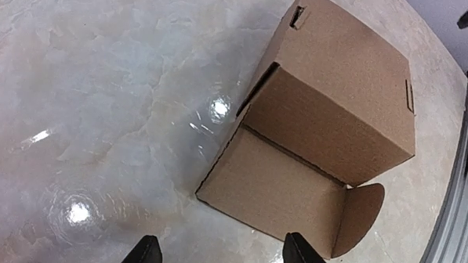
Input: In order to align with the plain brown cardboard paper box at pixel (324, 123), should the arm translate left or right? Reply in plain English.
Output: Measured against the claw, the plain brown cardboard paper box at pixel (324, 123) lies right.
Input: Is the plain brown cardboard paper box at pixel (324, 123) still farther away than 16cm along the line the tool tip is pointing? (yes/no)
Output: No.
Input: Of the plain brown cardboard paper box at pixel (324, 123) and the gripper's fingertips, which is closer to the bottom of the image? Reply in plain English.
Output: The gripper's fingertips are closer to the bottom edge than the plain brown cardboard paper box at pixel (324, 123).
